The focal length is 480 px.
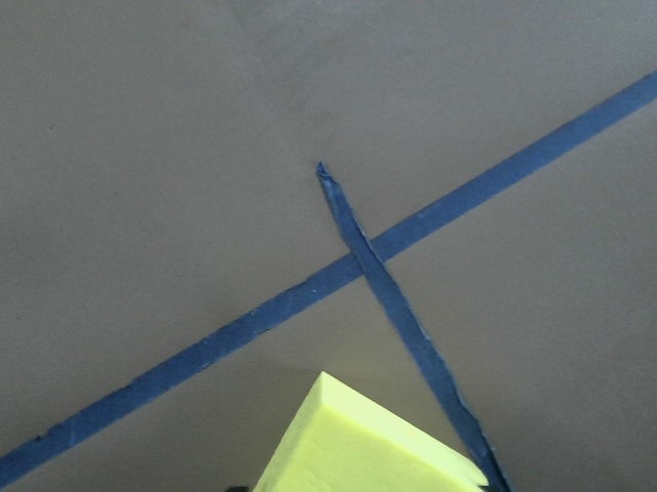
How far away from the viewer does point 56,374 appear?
17.5cm

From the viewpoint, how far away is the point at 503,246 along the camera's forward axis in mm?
185

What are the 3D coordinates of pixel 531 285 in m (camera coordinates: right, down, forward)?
(0.078, 0.014, 0.184)

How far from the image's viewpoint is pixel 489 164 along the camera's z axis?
18.8cm

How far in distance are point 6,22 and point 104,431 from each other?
6.45 inches

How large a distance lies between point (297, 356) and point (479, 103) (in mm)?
123

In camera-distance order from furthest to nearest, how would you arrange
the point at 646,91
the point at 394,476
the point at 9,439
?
1. the point at 646,91
2. the point at 9,439
3. the point at 394,476

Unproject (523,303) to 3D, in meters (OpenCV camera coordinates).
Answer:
(0.074, 0.021, 0.183)

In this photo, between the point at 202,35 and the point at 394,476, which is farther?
the point at 202,35

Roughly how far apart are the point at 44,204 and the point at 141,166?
0.039 meters

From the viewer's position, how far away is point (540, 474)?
0.177 m

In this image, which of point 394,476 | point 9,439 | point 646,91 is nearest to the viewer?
point 394,476

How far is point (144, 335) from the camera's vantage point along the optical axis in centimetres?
17.7

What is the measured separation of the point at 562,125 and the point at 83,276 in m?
0.195

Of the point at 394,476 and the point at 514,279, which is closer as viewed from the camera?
the point at 394,476

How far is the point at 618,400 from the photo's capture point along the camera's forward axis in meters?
0.180

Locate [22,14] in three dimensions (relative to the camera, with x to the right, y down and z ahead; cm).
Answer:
(-12.2, -9.3, 18.8)

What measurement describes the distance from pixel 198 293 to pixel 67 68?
103 millimetres

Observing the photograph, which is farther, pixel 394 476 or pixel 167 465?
pixel 167 465

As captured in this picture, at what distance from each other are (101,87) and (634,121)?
0.213 meters

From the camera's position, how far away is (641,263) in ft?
0.610

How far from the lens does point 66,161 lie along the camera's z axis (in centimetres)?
18.3

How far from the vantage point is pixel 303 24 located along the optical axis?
192 mm
